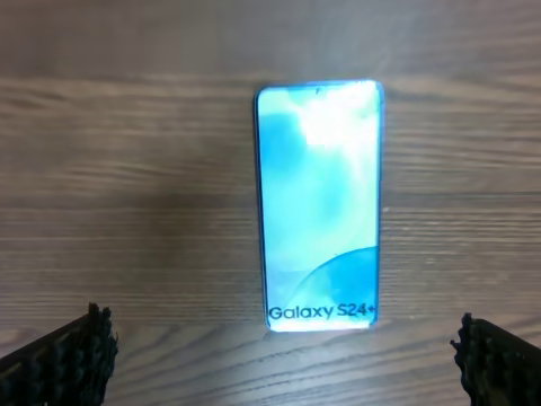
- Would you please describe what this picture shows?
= The picture shows a phone-like object with a bright blue front marked "Galaxy S24+" lying on a brown wood-grain surface, with dark gripper fingers at the lower corners.
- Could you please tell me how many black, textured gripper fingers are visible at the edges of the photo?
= Two black, textured gripper fingers are visible.
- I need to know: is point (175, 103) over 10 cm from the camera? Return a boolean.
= True
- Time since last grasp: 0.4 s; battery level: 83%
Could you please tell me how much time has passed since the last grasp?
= It has been 0.4 s since the last grasp.
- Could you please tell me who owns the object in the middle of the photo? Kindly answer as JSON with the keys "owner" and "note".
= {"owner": null, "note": "The photo does not show who owns it, so I can't tell."}
